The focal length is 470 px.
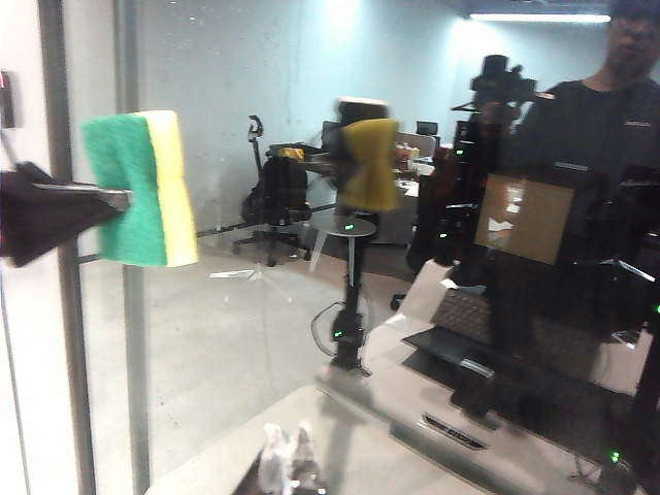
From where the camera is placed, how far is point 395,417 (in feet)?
3.48

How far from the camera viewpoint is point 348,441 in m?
0.99

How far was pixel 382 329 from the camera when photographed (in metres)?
1.42

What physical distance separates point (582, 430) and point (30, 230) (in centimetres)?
110.8

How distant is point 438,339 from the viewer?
4.328 ft

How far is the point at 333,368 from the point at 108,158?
3.181ft

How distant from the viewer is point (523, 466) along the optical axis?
0.94 meters

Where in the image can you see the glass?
(310, 310)

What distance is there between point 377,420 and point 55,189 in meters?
0.91

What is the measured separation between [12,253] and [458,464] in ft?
2.97

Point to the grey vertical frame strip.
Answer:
[129, 341]

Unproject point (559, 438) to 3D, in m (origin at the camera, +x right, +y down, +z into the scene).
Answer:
(0.482, 0.416, 1.017)

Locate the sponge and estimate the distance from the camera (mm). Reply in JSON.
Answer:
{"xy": [140, 188], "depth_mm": 318}

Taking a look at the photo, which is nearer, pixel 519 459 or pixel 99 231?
pixel 99 231

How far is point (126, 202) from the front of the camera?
0.33 metres

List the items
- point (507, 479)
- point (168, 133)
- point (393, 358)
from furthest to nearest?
point (393, 358) → point (507, 479) → point (168, 133)

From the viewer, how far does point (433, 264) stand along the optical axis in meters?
1.55

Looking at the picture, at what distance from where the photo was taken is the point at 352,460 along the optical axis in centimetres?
94.4

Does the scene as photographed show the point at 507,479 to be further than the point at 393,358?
No

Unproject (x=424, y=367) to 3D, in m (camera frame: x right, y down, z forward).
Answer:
(0.233, 0.320, 1.236)
